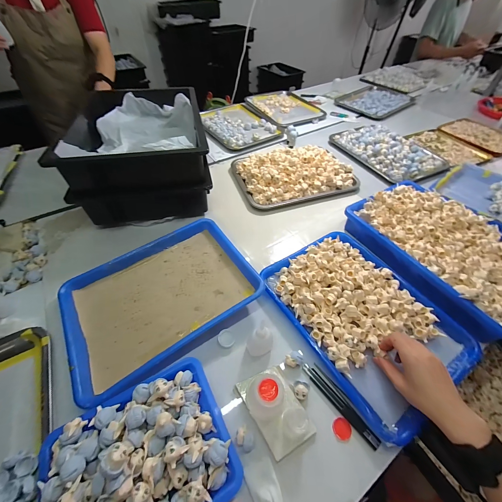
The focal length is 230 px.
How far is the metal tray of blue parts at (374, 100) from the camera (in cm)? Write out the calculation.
Edges: (334, 103), (414, 99)
Physical span ≈ 39.1 cm
Span in pixels = √((414 - 334)² + (103 - 99)²) = 80 px
Depth = focal length · physical span / span in pixels = 230 · 39.1 / 80 = 112.4 cm
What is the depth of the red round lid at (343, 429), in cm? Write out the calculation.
Edges: (342, 417), (342, 441)
Physical span ≈ 3.6 cm
Span in pixels = 441 - 417 = 24 px
Depth = focal length · physical span / span in pixels = 230 · 3.6 / 24 = 34.5 cm
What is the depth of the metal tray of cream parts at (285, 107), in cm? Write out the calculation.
Edges: (245, 99), (325, 115)
Physical span ≈ 38.1 cm
Span in pixels = √((325 - 245)² + (115 - 99)²) = 82 px
Depth = focal length · physical span / span in pixels = 230 · 38.1 / 82 = 106.9 cm
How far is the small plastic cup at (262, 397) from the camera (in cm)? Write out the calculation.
Edges: (265, 373), (265, 421)
Physical span ≈ 6.8 cm
Span in pixels = 421 - 373 = 48 px
Depth = focal length · physical span / span in pixels = 230 · 6.8 / 48 = 32.6 cm
